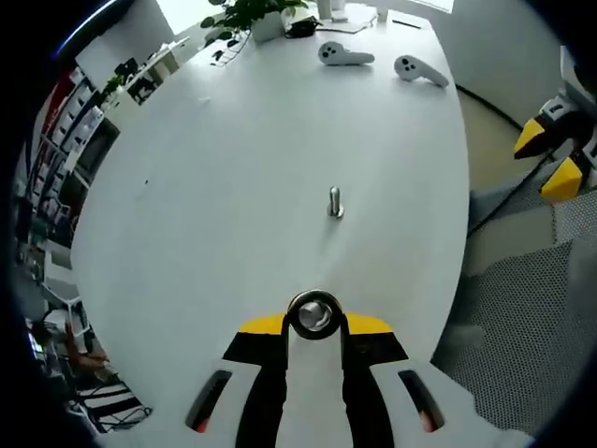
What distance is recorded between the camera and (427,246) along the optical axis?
20.6 centimetres

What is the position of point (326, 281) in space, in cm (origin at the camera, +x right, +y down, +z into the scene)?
(3.1, 6.6, 21.8)

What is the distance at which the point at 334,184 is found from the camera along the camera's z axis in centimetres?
25.4

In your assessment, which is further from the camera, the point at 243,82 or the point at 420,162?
the point at 243,82

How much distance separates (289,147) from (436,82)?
387mm

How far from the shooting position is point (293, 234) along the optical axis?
244 millimetres

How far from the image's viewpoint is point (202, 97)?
419mm

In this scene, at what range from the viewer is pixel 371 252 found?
0.218 meters

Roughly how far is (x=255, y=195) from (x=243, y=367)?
238mm

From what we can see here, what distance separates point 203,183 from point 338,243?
0.779ft

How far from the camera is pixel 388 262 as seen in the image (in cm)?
21.1

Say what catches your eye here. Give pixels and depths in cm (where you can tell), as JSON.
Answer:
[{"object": "stud", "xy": [335, 202], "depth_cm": 20.3}, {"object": "white table", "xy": [233, 186], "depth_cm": 28.6}, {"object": "plant", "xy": [252, 13]}, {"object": "washer", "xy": [314, 314], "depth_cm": 12.3}]

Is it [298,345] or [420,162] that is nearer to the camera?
[298,345]

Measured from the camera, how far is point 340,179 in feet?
0.840

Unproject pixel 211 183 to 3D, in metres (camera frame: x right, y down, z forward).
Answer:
(-0.144, -0.066, 0.298)

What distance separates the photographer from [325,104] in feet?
1.023

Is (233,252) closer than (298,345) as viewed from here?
No

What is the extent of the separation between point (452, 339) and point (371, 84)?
0.468m
